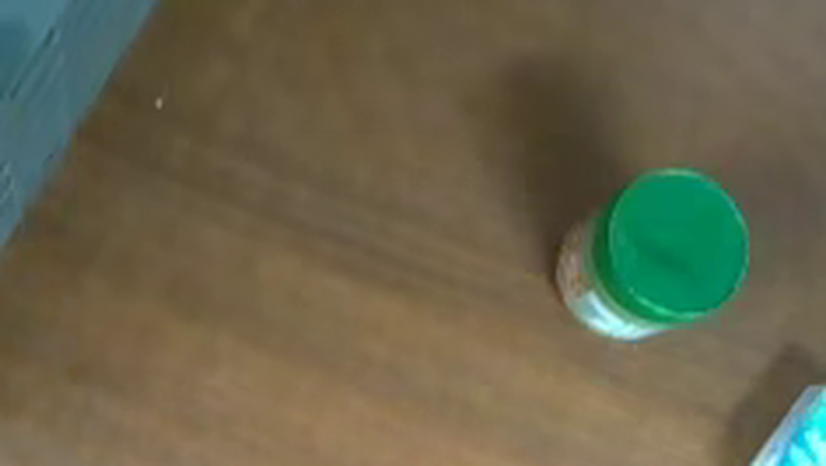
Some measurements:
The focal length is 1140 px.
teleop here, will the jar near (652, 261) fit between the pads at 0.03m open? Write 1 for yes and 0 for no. 0
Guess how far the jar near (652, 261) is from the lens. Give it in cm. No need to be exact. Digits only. 50
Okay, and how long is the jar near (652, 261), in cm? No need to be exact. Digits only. 9
